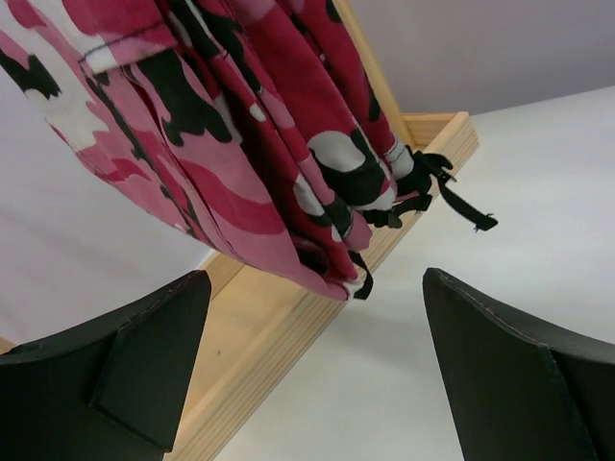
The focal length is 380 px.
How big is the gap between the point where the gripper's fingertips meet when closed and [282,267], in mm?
36

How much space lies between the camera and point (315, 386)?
374 mm

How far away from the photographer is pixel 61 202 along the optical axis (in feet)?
1.877

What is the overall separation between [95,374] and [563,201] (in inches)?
16.13

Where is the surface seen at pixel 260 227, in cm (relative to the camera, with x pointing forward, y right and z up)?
(16.7, -2.3, 0.2)

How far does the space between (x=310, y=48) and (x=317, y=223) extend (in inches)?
2.92

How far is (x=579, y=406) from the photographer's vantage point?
0.198 feet

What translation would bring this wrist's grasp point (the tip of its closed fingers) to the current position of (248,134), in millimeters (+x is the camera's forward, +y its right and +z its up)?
(3, -27, 58)

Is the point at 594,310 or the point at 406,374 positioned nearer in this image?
the point at 594,310

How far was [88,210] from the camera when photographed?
0.597 meters

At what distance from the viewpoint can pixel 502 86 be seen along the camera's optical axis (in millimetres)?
517

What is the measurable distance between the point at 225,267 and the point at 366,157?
1.463 feet

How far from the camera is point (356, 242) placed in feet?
0.647

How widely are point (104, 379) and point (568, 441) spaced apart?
0.297ft

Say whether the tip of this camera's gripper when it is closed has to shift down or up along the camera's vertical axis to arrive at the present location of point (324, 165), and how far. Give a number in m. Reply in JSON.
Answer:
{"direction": "up", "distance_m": 0.050}

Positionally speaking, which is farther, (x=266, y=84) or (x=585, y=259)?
(x=585, y=259)

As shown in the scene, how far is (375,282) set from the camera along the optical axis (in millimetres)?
426

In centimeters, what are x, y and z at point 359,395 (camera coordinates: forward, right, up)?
(34.0, 4.3, -14.9)

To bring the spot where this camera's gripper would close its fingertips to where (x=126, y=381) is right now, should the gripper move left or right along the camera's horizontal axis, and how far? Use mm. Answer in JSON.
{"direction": "left", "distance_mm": 45}

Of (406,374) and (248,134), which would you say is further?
(406,374)

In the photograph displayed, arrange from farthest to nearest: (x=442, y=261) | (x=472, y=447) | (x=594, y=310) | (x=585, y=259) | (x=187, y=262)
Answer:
1. (x=187, y=262)
2. (x=442, y=261)
3. (x=585, y=259)
4. (x=594, y=310)
5. (x=472, y=447)

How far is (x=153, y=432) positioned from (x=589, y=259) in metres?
0.346

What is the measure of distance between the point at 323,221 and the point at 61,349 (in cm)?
11.7

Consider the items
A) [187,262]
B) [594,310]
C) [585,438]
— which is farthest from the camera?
[187,262]

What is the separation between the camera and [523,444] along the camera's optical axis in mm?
78

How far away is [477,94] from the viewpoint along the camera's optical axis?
21.38 inches

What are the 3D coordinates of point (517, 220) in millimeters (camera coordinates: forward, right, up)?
(376, 207, 11)
